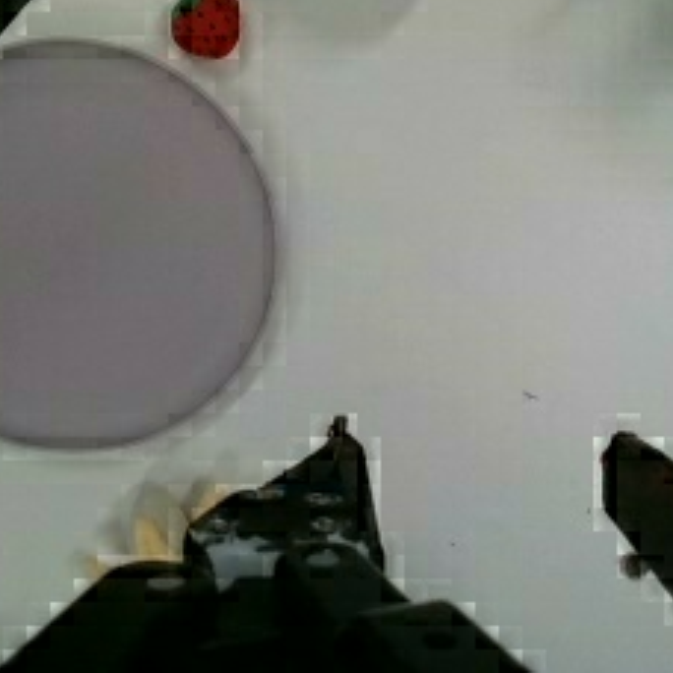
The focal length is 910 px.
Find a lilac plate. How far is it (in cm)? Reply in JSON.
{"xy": [69, 240], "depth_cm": 51.9}
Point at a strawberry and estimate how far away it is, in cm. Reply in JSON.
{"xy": [205, 19], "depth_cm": 52.9}
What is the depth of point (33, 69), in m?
0.513
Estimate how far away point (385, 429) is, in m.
0.547
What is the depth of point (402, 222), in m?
0.547
